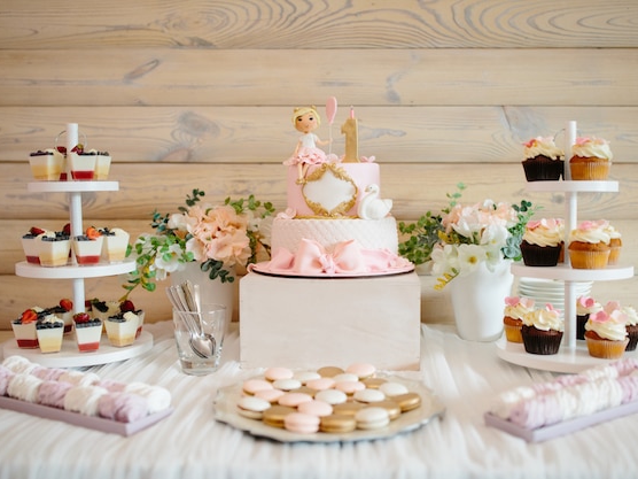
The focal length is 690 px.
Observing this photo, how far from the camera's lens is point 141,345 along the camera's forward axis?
1568mm

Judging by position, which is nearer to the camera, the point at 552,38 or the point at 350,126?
the point at 350,126

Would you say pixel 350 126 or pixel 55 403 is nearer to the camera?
pixel 55 403

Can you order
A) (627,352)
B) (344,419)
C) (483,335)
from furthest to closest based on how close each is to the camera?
1. (483,335)
2. (627,352)
3. (344,419)

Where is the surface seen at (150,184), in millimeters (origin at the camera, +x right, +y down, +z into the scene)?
(-480, -157, 1979)

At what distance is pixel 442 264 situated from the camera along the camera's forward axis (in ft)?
5.46

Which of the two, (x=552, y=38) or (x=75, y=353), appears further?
(x=552, y=38)

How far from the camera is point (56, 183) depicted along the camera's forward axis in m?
1.50

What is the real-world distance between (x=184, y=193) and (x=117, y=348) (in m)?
0.58

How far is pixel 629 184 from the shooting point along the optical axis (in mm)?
1928

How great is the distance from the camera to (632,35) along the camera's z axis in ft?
6.25

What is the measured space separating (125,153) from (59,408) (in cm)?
96

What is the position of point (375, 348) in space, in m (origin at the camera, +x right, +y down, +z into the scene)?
(0.12, 0.23, 1.47)

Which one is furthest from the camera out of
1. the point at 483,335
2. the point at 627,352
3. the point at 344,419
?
the point at 483,335

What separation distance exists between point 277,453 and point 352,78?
1.20 meters

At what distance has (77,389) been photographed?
117cm

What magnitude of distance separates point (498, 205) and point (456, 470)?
886mm

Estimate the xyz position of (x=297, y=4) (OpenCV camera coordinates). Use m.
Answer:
(-0.06, -0.65, 1.92)

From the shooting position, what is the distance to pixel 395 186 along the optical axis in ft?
6.38

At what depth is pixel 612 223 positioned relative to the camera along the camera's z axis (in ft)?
6.34

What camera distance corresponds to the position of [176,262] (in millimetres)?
1723

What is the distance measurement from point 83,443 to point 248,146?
1.09 meters

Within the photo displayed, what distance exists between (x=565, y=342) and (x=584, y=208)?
59 centimetres
